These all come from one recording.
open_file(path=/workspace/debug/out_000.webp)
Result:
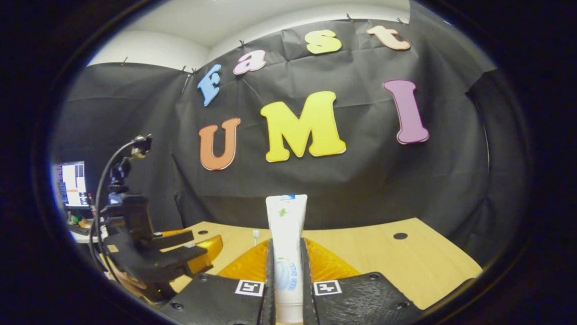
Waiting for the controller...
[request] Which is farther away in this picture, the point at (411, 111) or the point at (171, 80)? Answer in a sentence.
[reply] The point at (171, 80) is more distant.
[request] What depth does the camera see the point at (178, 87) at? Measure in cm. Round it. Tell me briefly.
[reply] Roughly 106 cm.
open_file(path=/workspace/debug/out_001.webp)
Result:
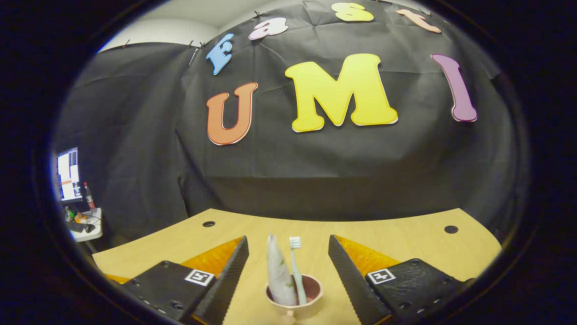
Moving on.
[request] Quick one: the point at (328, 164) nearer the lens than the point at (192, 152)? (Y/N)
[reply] Y
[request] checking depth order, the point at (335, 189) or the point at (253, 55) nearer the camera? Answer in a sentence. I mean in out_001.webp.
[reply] The point at (335, 189) is closer.
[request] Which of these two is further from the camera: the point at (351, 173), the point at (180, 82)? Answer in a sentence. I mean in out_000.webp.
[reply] The point at (180, 82) is the farther one.
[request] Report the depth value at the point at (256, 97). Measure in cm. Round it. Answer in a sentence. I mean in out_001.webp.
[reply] I'd say 64 cm.
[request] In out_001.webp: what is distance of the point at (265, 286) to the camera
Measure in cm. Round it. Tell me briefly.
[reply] Somewhere near 22 cm.
